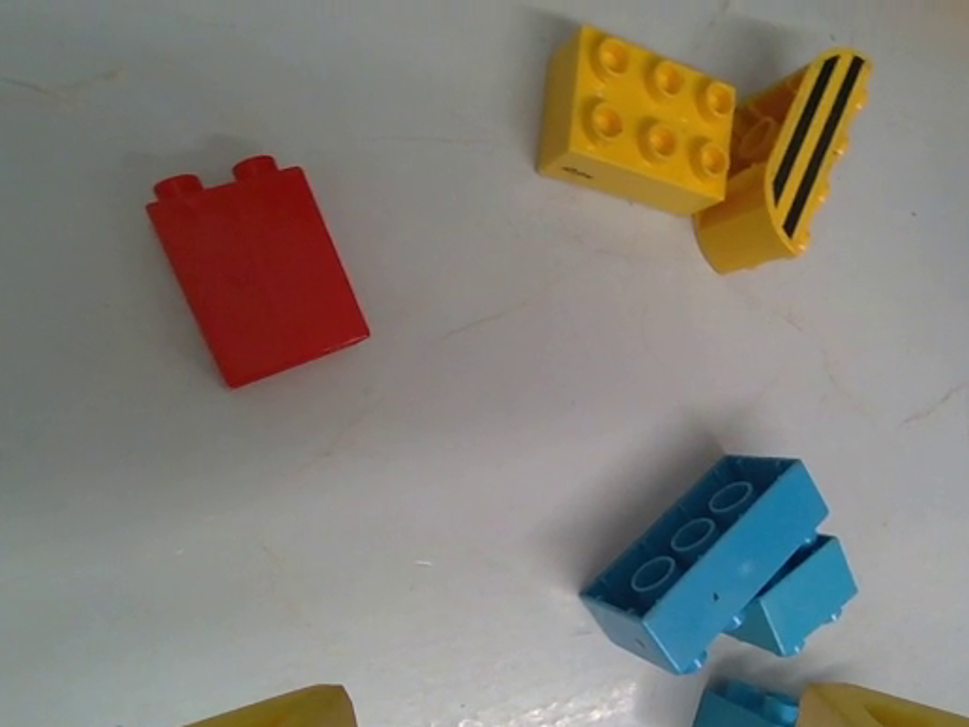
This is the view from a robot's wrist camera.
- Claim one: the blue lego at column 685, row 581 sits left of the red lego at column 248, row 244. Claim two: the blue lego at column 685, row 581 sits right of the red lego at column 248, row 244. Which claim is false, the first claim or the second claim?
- the first claim
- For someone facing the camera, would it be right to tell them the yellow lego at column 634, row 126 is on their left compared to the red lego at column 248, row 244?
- yes
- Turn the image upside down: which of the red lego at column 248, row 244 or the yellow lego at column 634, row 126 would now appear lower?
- the yellow lego
